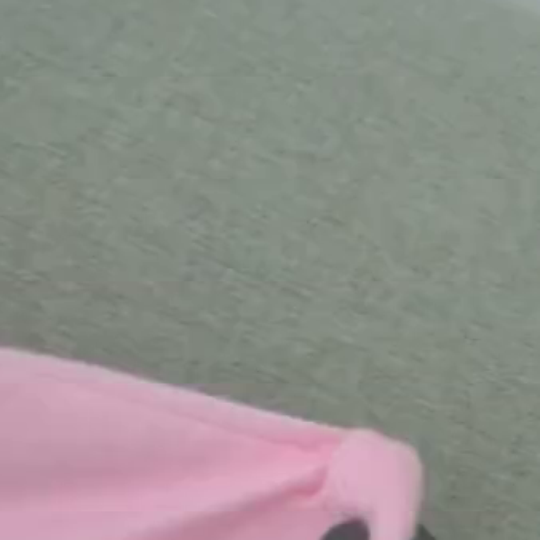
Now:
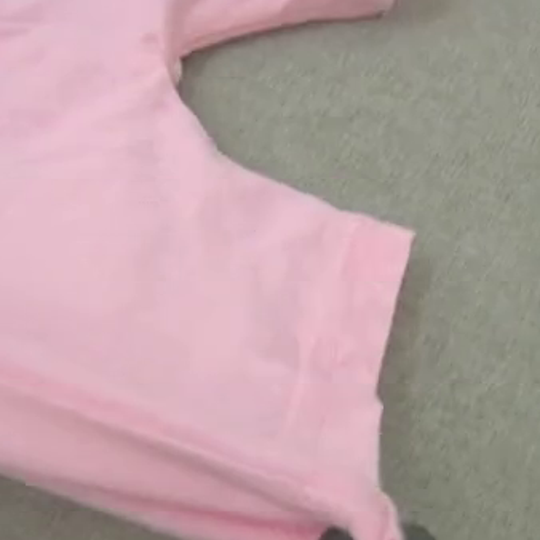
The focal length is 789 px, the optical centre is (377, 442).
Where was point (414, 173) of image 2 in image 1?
[423, 389]
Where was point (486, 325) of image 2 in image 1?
out of view
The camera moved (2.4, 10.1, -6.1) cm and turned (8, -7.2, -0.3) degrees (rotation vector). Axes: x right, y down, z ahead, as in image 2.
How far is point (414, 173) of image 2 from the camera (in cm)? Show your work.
In image 1: (423, 389)
Lens distortion: small
Without the rotation = (423, 389) rotated by (-8, 7.2, 0.3) degrees = (524, 500)
Disparity in y = 500 - 173 = 327 px
Pixels from centre = 500 - 442 = 58 px
Depth = (focal length * move down - pixels from centre * move ahead) / disparity = (789 * 10.1 - 58 * (-6.1)) / 327 = (7968.9 - (-353.8)) / 327 = 8322.7 / 327 = 25.5 cm
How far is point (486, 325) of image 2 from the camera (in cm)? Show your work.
In image 1: out of view, so can't triangulate
Depth by eye: about 22.9 cm
